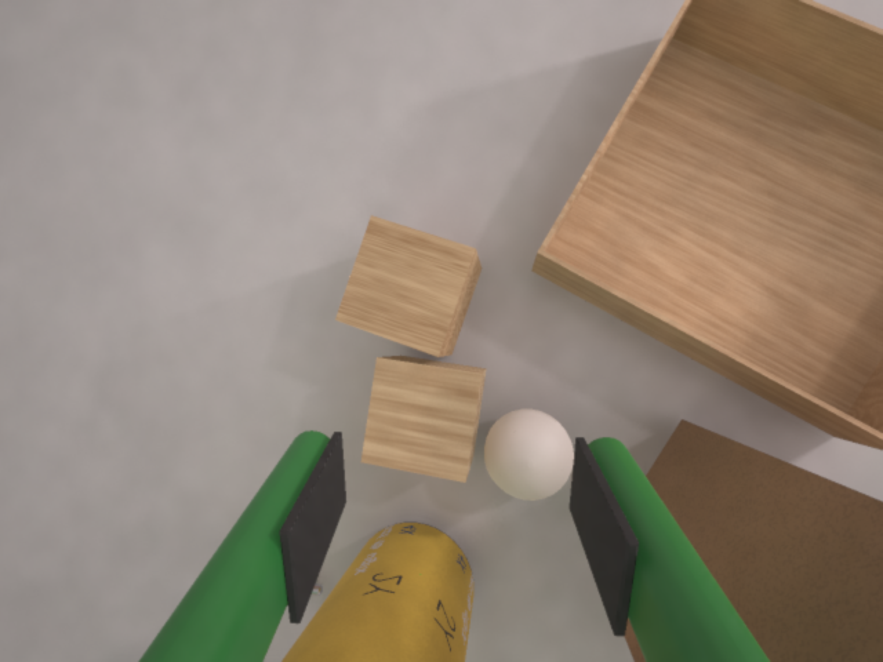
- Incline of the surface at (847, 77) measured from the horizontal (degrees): 90
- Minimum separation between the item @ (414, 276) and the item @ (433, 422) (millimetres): 4
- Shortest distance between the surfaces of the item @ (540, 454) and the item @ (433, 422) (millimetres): 5
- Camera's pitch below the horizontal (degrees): 82
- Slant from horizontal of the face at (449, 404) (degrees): 0
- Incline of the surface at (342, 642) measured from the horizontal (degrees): 90
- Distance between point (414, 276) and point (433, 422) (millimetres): 66
